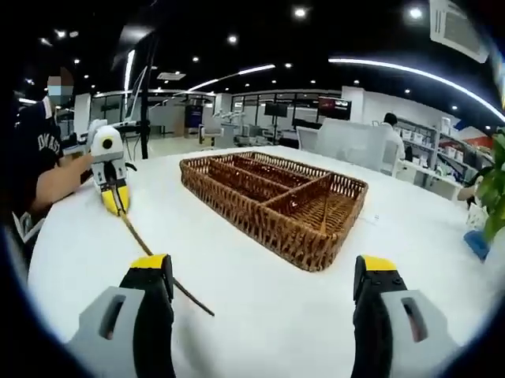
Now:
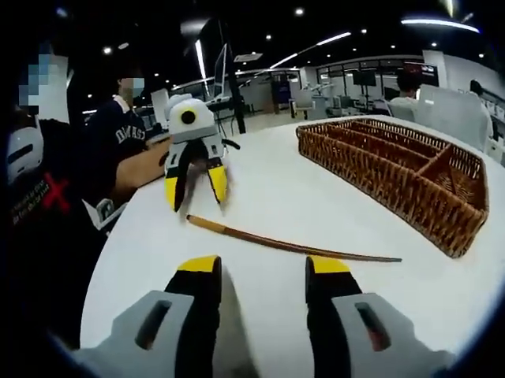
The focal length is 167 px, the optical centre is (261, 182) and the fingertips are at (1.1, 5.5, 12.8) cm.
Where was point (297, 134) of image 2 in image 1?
[180, 166]
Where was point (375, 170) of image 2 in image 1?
[230, 201]
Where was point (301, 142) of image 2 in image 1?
[182, 174]
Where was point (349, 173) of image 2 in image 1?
[213, 203]
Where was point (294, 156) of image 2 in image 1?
[177, 184]
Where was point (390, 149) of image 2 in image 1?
[256, 181]
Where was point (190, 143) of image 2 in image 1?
[105, 164]
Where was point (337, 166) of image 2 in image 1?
[205, 196]
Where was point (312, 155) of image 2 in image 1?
[189, 185]
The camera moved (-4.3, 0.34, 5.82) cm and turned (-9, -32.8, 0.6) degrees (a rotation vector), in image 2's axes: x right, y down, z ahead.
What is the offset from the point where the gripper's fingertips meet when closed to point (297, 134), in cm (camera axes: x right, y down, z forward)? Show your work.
Match in image 1: (180, 166)
Lens distortion: too large to triangulate
Depth ≈ 31.5 cm
Right of the camera ≈ 7.0 cm
Down from the camera ≈ -9.6 cm
Offset = (right, down, depth) - fingertips = (7.0, -9.6, 31.5) - (1.1, 5.5, 12.8) = (5.9, -15.1, 18.7) cm
Between the fingers? no
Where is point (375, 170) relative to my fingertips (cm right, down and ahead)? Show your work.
Match in image 1: (230, 201)
Lens distortion: too large to triangulate
Depth ≈ 15.6 cm
Right of the camera ≈ 12.9 cm
Down from the camera ≈ -1.4 cm
Offset = (right, down, depth) - fingertips = (12.9, -1.4, 15.6) - (1.1, 5.5, 12.8) = (11.8, -6.9, 2.8) cm
Between the fingers? no
